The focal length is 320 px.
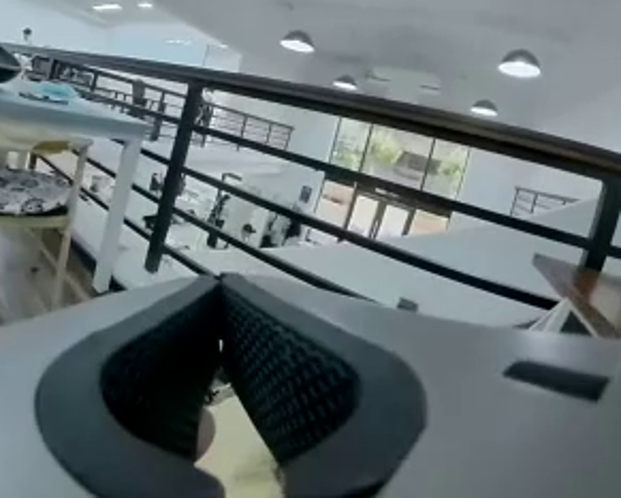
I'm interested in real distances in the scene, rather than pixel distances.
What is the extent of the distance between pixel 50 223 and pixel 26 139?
0.31m

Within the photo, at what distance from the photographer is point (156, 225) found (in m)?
1.25

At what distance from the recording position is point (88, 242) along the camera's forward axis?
4.286 ft

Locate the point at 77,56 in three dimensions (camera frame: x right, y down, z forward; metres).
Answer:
(-1.309, -1.021, 1.275)

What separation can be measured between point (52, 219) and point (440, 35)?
22.005ft

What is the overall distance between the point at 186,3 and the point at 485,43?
541.1 cm

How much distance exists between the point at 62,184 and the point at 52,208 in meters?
0.21

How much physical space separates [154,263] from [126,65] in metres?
0.94

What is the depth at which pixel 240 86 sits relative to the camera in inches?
38.77

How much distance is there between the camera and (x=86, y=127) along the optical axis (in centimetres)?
76.5

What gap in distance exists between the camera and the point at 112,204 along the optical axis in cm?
106.3

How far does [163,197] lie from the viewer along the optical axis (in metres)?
1.22

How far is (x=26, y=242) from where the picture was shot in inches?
47.71

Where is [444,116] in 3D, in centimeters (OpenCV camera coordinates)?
(37.8, -32.8, 83.0)

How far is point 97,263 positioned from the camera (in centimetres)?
116.2

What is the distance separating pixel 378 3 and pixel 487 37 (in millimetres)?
2143

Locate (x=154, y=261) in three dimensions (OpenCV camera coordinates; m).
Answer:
(-0.649, 0.086, 1.313)

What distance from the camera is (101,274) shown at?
1173mm
